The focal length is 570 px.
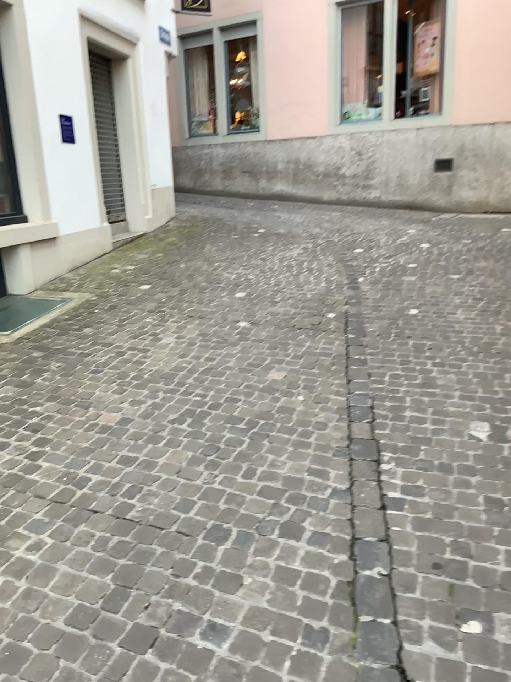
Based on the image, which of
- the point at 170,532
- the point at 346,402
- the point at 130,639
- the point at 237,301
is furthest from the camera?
the point at 237,301

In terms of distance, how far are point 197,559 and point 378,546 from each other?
0.67 meters

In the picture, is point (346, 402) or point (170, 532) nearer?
point (170, 532)

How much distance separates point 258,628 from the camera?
1.78m

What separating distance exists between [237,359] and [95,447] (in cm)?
126

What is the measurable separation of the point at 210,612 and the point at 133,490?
750 millimetres

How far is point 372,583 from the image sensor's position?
6.36 ft

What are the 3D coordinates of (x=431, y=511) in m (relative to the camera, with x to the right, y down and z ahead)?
(0.71, 0.71, 2.27)

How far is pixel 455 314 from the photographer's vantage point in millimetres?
4402

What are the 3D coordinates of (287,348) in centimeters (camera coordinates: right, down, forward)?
(23, 11, 394)

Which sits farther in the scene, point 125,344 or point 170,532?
point 125,344

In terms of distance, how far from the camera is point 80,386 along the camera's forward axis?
3416 millimetres

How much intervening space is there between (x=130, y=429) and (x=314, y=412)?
98 cm

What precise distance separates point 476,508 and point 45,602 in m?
1.63

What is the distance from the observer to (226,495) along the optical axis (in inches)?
94.7

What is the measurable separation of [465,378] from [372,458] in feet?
3.46

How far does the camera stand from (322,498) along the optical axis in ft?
7.86

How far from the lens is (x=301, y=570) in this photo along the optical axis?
2008mm

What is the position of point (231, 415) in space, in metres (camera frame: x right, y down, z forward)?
(-0.12, 0.44, 3.05)

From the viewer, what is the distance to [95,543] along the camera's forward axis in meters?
2.13

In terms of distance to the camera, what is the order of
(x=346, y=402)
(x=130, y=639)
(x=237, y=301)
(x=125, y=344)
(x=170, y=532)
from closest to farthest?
(x=130, y=639) < (x=170, y=532) < (x=346, y=402) < (x=125, y=344) < (x=237, y=301)

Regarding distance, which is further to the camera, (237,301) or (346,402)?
(237,301)

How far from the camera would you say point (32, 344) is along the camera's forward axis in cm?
410
